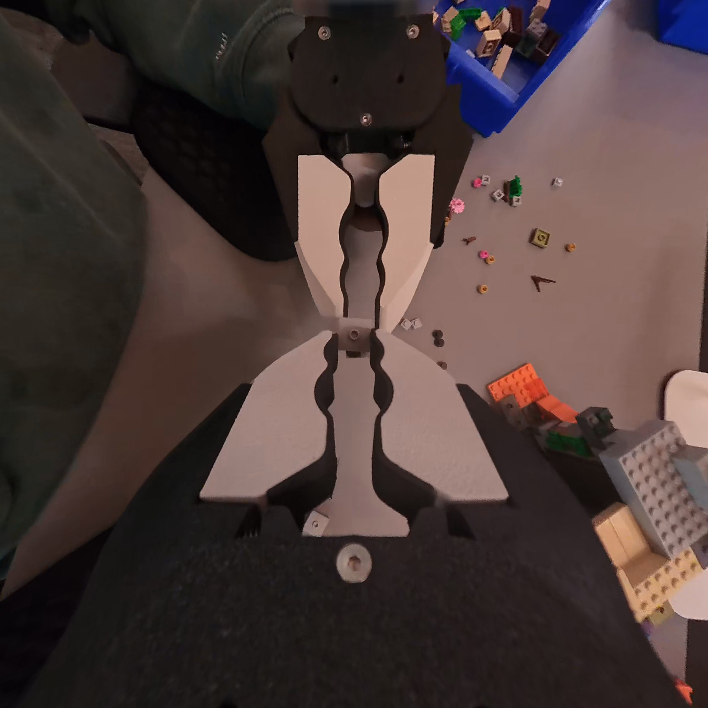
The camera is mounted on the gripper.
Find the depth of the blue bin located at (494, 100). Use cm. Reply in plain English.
From where the picture was taken, the blue bin located at (494, 100) is about 25.3 centimetres away.
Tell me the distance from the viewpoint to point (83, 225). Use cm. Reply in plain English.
The estimated depth of point (83, 225) from the camera is 18.7 centimetres.
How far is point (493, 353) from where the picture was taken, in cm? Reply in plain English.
The camera sees point (493, 353) at a depth of 27.7 centimetres.
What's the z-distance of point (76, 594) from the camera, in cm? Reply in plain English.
From the viewpoint of this photo, point (76, 594) is 19.9 centimetres away.
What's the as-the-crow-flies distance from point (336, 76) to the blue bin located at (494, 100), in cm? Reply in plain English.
From point (336, 76) to the blue bin located at (494, 100) it is 19.3 centimetres.
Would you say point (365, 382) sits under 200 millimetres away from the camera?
no
